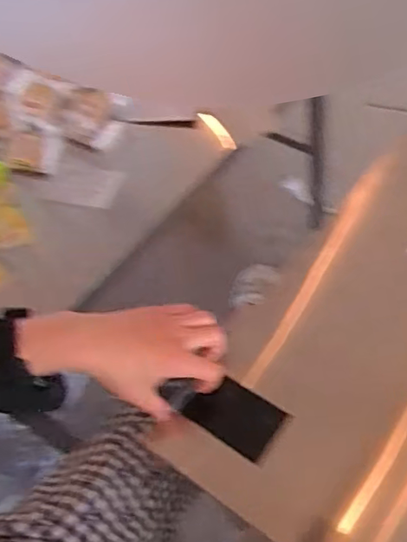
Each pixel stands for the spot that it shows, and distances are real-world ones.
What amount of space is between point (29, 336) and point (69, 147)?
446 mm

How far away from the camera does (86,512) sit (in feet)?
1.750

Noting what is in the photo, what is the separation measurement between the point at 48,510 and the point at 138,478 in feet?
0.305

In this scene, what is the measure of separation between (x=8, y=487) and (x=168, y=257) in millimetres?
613

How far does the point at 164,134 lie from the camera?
2.798ft

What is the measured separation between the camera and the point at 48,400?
0.515 meters

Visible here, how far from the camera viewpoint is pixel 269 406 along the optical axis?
551 mm

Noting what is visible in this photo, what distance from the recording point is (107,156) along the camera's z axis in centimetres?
83.3

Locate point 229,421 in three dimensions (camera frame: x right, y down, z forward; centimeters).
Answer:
(3.1, 15.9, 55.6)

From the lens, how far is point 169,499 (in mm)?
614

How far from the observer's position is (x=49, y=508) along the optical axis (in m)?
0.528

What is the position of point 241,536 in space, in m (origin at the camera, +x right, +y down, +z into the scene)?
(0.068, 0.459, 0.897)

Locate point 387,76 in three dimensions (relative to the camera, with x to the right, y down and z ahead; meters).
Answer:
(0.335, -0.347, 0.949)

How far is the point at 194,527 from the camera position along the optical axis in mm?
919

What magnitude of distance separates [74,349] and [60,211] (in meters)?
0.361

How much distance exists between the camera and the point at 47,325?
47.7cm
